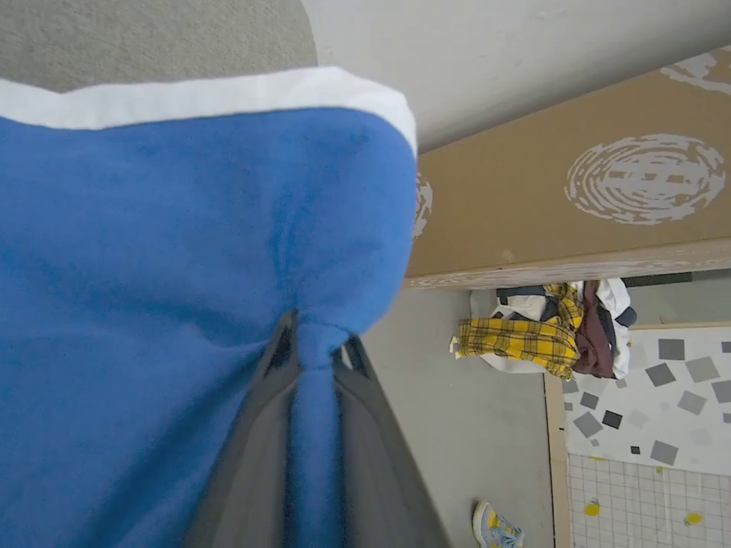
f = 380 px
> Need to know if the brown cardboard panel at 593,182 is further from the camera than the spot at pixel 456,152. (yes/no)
No
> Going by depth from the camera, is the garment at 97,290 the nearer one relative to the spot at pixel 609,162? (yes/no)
Yes
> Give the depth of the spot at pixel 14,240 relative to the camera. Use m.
~0.110 metres
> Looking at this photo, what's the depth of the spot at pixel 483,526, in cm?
~112.4 centimetres
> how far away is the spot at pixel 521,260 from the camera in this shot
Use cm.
~60.6 centimetres
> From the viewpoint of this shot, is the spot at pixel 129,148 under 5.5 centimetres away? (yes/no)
No
